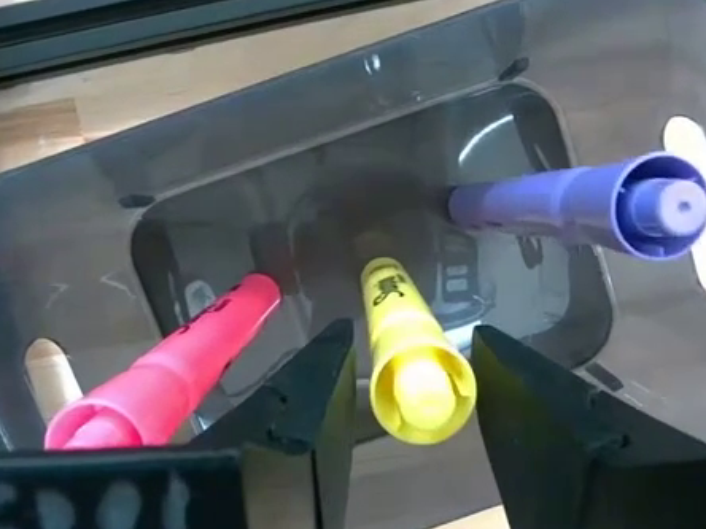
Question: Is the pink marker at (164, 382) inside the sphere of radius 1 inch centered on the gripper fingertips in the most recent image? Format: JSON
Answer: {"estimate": false}

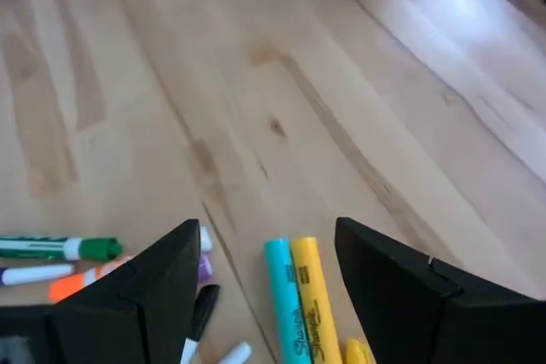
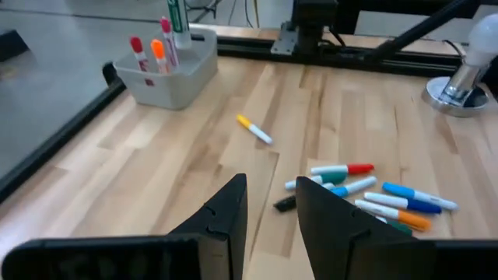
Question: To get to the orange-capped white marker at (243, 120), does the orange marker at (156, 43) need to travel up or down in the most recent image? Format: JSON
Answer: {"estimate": "down"}

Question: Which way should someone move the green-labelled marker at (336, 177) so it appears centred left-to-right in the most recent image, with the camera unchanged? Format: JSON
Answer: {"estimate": "left"}

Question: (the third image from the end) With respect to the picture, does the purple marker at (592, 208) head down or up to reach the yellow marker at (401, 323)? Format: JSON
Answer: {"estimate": "down"}

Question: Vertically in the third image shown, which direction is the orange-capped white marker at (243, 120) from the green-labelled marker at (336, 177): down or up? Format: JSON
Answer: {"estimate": "up"}

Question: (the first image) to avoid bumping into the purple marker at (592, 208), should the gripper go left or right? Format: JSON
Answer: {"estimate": "left"}

